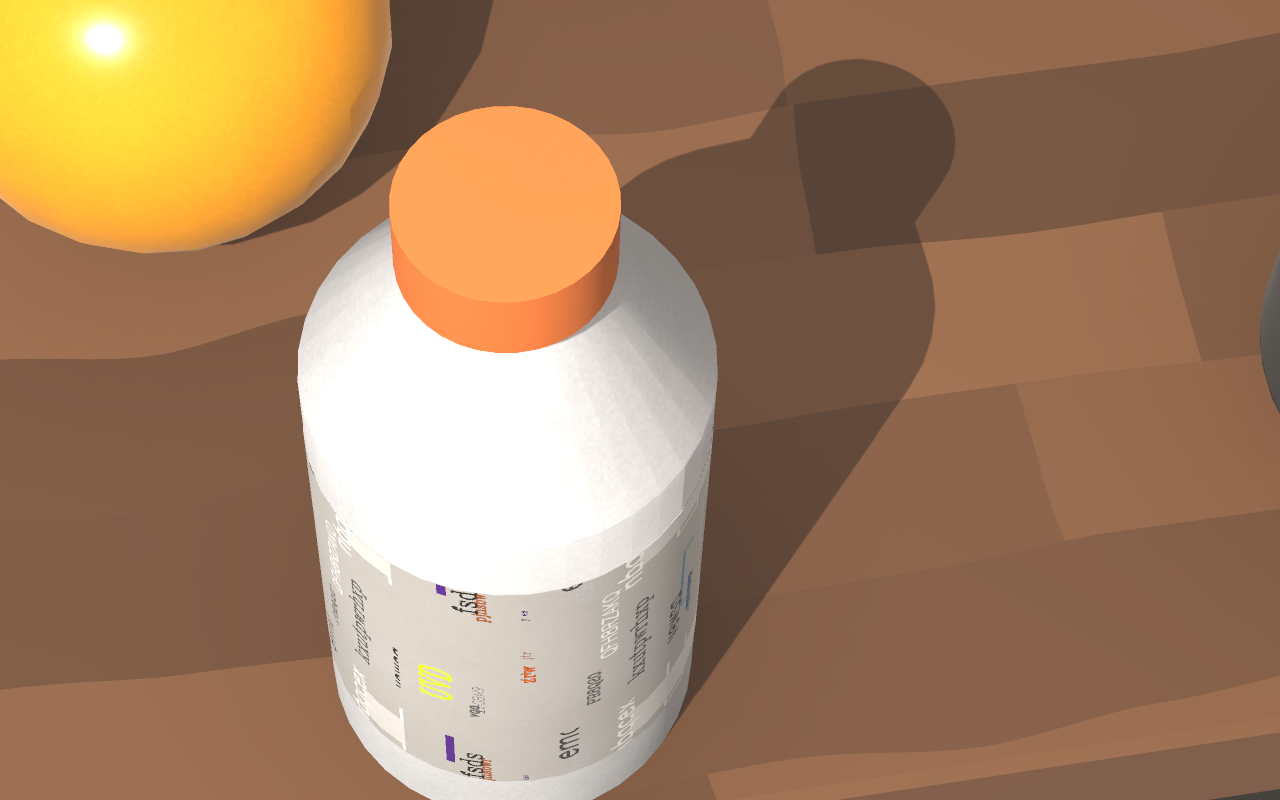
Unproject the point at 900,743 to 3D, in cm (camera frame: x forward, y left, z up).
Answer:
(55.8, -4.2, -5.6)

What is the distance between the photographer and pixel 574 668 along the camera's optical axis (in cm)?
50.4

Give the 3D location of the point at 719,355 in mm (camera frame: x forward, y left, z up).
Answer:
(593, -14, 8)

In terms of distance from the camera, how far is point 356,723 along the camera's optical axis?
0.552 m

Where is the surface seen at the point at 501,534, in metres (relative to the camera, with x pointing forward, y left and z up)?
(0.465, 0.019, -0.018)

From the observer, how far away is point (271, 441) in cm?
58.2

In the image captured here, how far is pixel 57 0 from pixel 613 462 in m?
0.137

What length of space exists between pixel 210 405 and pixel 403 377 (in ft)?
0.438

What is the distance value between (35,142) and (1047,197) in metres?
0.179

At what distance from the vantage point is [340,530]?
48.7 cm

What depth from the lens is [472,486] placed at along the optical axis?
462 millimetres

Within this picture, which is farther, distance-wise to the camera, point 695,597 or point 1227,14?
point 1227,14

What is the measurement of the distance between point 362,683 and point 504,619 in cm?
5.3

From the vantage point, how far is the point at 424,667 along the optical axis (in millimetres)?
506

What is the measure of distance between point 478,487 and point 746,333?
0.463 feet

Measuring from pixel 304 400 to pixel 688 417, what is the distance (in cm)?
5.3

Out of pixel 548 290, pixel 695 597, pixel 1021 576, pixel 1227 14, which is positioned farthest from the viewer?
pixel 1227 14

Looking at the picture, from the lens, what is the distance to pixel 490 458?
18.08 inches

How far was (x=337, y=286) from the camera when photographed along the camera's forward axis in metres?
0.478

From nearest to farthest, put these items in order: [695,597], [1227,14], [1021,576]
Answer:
[695,597]
[1021,576]
[1227,14]

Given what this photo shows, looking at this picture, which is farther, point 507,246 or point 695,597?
point 695,597

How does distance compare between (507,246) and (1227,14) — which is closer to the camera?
(507,246)

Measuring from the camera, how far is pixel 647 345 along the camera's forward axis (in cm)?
46.5
